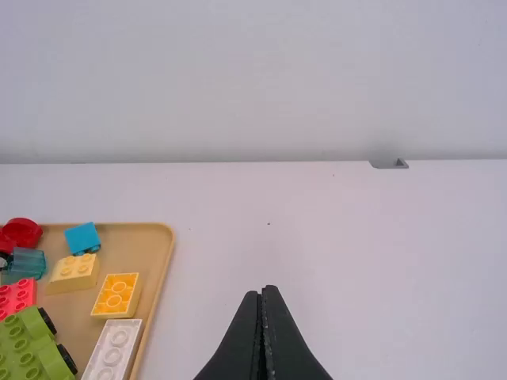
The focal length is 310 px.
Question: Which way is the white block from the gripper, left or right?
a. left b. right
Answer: a

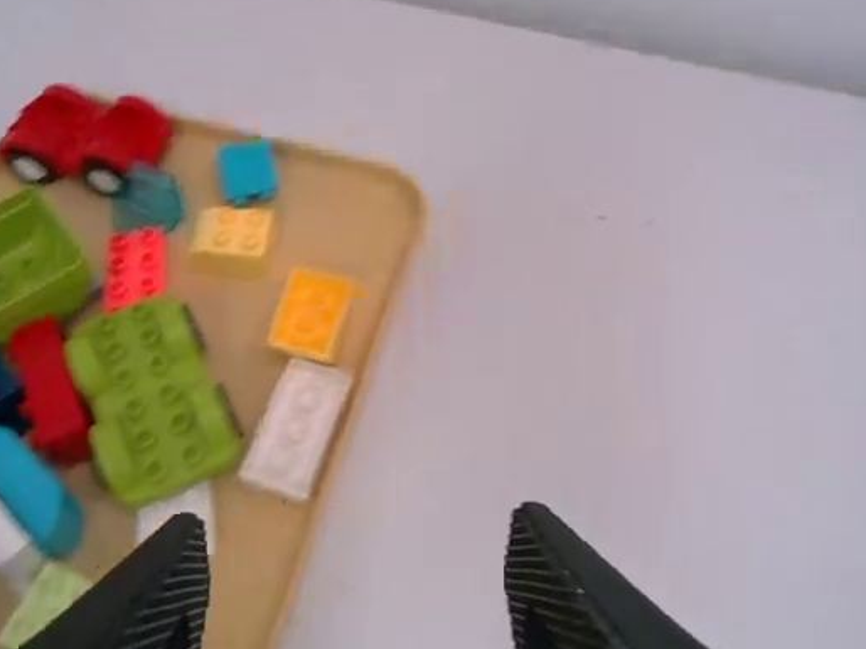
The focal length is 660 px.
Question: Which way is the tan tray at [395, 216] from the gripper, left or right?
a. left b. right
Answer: b

